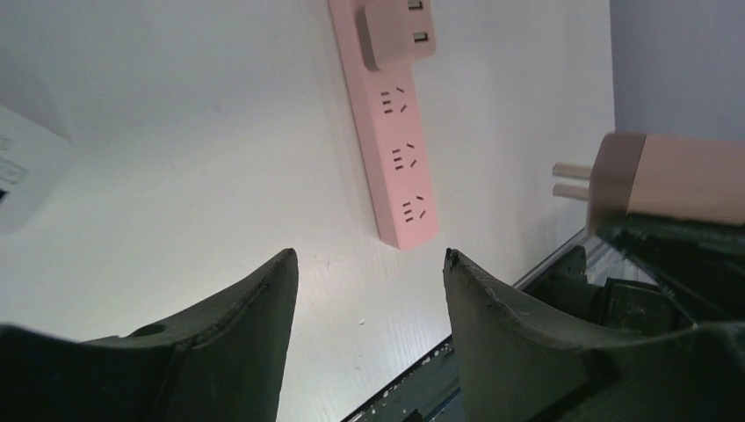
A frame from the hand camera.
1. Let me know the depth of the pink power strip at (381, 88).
Around 27.0 centimetres.
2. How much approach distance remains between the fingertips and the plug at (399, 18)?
15.1 centimetres more.
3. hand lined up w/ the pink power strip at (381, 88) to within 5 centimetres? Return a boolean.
True
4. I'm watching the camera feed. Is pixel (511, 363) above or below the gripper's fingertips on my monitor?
Pixel (511, 363) appears below the gripper's fingertips in the photo.
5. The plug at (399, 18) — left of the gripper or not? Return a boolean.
False
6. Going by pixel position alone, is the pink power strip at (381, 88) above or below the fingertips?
The pink power strip at (381, 88) appears above the fingertips in the picture.
